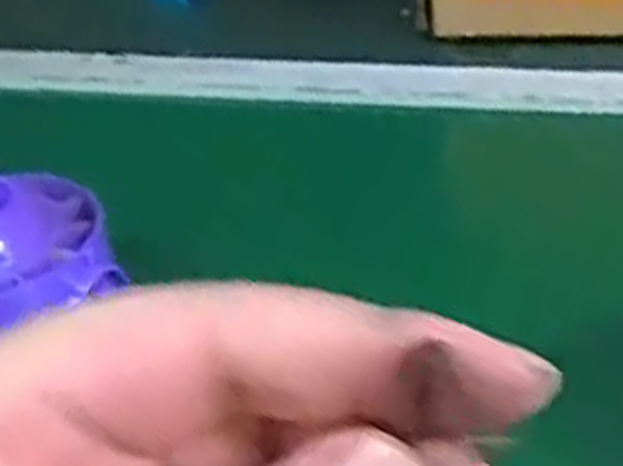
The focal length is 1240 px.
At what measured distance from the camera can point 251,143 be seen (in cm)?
123.1

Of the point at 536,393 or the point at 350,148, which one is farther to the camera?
the point at 350,148

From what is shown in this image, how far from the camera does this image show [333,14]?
1.136 m

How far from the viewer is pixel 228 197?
1271mm

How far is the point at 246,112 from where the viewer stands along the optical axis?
47.89 inches

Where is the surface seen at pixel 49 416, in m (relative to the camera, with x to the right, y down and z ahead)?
(-0.036, 0.025, 0.169)

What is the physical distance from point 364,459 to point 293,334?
1.9 cm

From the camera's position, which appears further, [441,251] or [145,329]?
[441,251]

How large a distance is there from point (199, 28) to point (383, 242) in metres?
0.276

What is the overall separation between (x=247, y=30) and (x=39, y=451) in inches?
38.09

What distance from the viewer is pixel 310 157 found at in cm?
120.7

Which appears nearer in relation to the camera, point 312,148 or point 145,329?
point 145,329

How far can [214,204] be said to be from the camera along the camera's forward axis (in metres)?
1.280

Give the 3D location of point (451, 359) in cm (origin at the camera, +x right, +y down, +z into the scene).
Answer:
(1.9, 1.7, 16.7)

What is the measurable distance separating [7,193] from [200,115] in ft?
2.025

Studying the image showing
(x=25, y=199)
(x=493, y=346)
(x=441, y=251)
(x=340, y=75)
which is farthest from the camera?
(x=441, y=251)

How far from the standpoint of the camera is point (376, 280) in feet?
4.028

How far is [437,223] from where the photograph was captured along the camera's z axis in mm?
1160

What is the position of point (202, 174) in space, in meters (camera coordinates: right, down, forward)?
(-0.111, -0.059, 1.277)

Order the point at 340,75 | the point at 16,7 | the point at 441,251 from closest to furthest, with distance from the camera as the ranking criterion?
1. the point at 340,75
2. the point at 441,251
3. the point at 16,7

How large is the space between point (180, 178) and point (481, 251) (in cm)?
33.7

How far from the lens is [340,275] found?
126.0 centimetres
